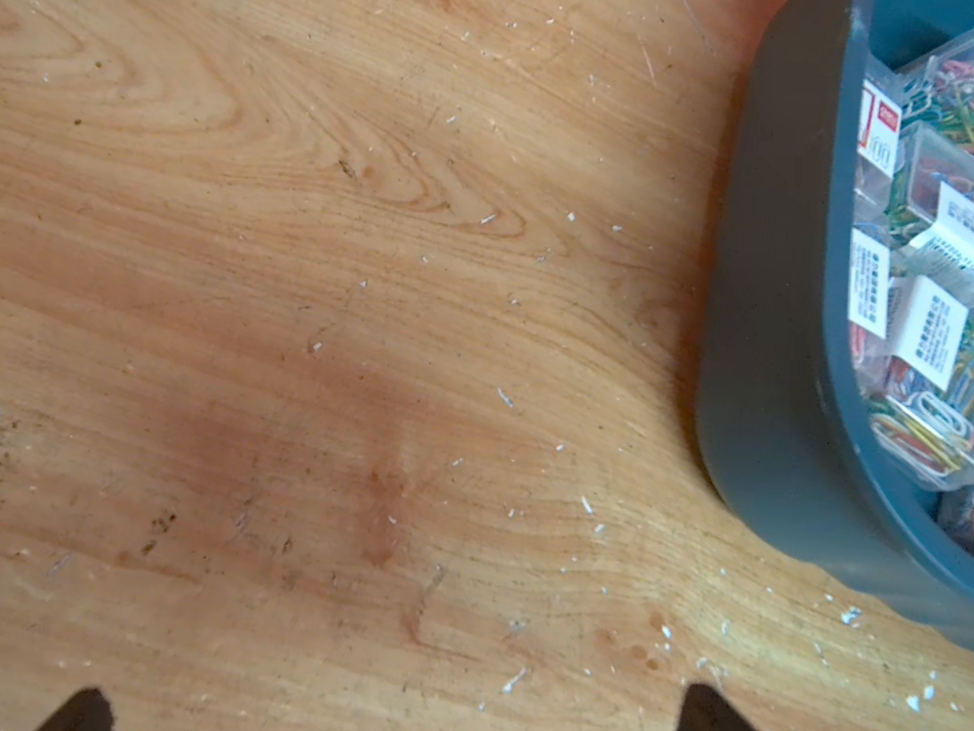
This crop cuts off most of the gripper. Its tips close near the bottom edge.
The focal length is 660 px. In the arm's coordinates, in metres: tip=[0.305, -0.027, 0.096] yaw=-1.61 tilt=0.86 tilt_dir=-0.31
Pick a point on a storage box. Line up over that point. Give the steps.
Storage box: at (785, 349)
Where the gripper would land: (301, 672)
Gap right in the picture ≈ 0.112 m
Gap up in the picture ≈ 0.072 m
Picture right, in the arm's axes = (cos(yaw), sin(yaw)) = (cos(-1.61), sin(-1.61)) = (-0.039, -0.999)
Picture up, in the arm's axes = (-sin(yaw), cos(yaw)) = (0.999, -0.039)
Move = gap right · picture right + gap up · picture up = 0.112 · (-0.039, -0.999) + 0.072 · (0.999, -0.039) = (0.068, -0.115) m
New position = tip + move = (0.305, -0.027) + (0.068, -0.115) = (0.373, -0.142) m
Length of the move = √(0.068² + (-0.115)²) = 0.134 m
Lined up to begin with (within 0.02 m)? 0.134 ≥ 0.02, so no
